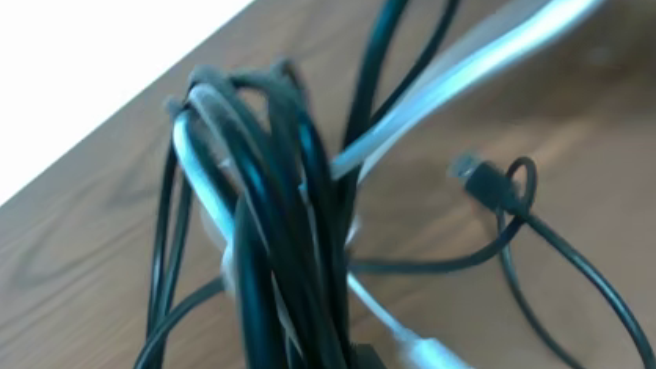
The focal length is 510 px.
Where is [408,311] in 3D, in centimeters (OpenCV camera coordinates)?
(5.1, 8.1, 32.4)

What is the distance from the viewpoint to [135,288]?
1.307 feet

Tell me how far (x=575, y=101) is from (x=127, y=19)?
38.5 cm

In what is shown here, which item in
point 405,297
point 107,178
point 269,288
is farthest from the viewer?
point 107,178

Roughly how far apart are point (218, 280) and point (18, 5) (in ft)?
0.91

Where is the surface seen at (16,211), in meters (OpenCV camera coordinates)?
(-0.302, 0.026, 0.488)

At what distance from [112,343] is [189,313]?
67 mm

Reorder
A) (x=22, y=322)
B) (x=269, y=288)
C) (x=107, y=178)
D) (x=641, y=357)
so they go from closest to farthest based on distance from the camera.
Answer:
(x=269, y=288), (x=641, y=357), (x=22, y=322), (x=107, y=178)

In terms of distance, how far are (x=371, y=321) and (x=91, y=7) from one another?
35.7 cm

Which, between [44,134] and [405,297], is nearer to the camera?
[405,297]

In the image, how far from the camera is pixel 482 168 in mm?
357

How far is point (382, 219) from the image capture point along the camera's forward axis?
14.25 inches

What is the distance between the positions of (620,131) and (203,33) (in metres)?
0.39

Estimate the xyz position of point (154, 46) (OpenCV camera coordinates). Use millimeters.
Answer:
(-170, -135, 498)

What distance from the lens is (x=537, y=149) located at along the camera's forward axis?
351 mm

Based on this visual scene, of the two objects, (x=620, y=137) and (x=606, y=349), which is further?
(x=620, y=137)

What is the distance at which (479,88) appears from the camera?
1.286 ft

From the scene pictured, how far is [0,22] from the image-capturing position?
410mm

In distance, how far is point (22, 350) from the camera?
40.3 centimetres

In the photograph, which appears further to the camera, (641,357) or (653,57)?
(653,57)

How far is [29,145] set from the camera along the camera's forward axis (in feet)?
1.58

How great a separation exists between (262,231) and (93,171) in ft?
1.50

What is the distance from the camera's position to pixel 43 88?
1.509 ft
